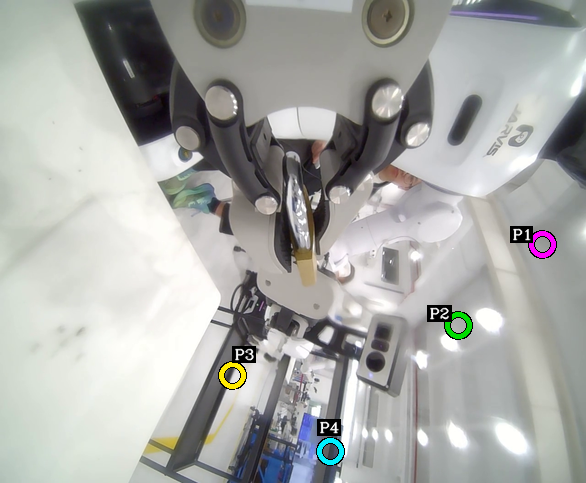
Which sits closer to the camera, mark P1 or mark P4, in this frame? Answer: mark P4
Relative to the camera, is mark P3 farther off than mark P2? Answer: no
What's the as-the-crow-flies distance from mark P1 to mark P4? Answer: ~371.7 centimetres
